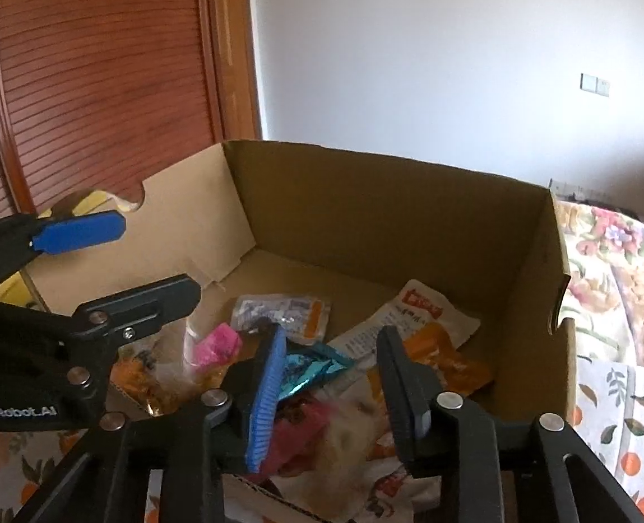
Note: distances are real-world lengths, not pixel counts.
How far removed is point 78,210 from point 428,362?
657 mm

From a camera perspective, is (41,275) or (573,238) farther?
(573,238)

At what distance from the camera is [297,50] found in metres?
1.781

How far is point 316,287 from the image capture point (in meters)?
0.328

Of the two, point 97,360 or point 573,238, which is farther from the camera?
point 573,238

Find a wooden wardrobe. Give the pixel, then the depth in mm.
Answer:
(87, 42), 561 mm

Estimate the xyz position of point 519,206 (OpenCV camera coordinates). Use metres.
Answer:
(0.142, -0.038, 0.216)

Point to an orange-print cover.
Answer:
(635, 438)

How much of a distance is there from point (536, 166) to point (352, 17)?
1.291m

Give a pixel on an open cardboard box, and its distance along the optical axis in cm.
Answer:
(396, 220), 27.7 cm

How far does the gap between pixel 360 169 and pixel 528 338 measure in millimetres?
179

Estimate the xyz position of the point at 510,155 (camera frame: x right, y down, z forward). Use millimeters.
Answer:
(1010, -559, 1583)

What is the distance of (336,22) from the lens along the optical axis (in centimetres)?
158.3

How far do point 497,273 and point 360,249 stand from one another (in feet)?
0.405

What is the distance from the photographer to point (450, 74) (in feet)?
4.919

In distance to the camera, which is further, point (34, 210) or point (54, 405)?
point (34, 210)

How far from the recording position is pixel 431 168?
238 millimetres

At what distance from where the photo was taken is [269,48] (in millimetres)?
1843

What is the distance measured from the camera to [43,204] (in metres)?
0.596

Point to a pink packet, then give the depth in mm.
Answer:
(305,432), 179 mm

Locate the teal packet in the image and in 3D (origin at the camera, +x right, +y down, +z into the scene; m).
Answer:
(311, 368), at (-0.007, 0.068, 0.210)

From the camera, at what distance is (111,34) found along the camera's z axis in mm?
609

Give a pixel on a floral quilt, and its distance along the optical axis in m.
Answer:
(608, 255), 0.721 m
